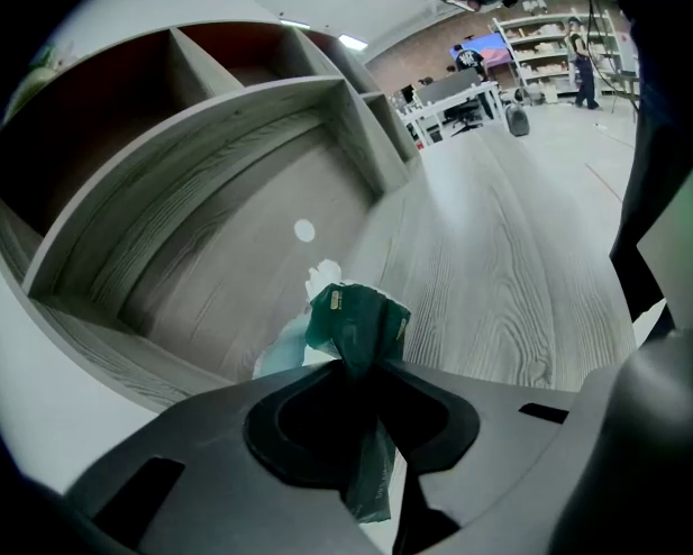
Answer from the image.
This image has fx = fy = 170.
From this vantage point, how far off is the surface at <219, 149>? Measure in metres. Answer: 0.204
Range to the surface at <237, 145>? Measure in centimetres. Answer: 22.5
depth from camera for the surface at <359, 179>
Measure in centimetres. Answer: 47.9
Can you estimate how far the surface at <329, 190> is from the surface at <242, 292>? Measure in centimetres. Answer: 30.8
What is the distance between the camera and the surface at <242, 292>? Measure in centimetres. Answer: 25.0
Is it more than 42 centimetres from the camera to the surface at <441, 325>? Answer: No.
